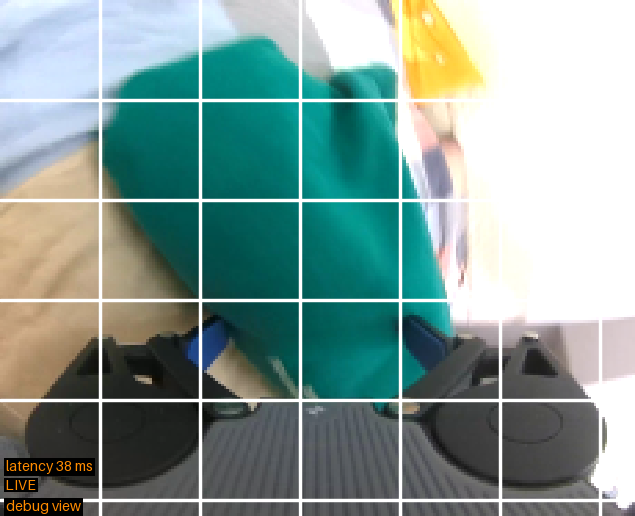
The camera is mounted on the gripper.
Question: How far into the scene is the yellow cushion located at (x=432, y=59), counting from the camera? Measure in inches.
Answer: 32.1 in

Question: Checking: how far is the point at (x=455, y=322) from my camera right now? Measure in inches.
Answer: 59.0 in

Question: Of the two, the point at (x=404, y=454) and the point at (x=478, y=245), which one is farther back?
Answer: the point at (x=478, y=245)

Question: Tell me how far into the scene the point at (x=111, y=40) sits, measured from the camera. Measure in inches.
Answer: 3.7 in

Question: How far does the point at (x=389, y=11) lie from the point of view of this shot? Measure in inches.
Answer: 25.6 in

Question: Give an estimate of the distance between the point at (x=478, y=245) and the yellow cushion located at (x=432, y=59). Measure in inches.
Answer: 33.2 in

